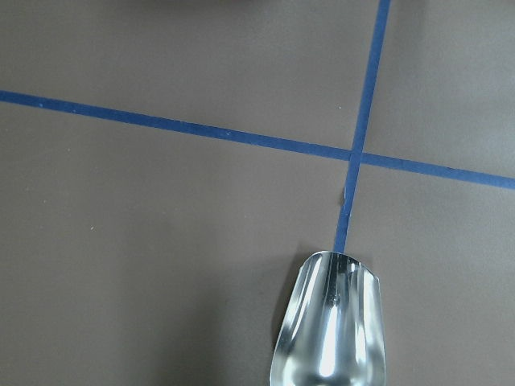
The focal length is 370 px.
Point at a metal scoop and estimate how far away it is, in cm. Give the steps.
Position in the image: (330, 345)
Opposite edges: (284, 318), (381, 318)
Size in the image = 381 - 284 = 97 px
Physical size ≈ 8.6 cm
Distance from the camera = focal length * physical size / size in the image = 370 * 8.6 / 97 = 32.8 cm
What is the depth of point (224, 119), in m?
0.335
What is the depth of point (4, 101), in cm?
33.3
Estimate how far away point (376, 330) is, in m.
0.321
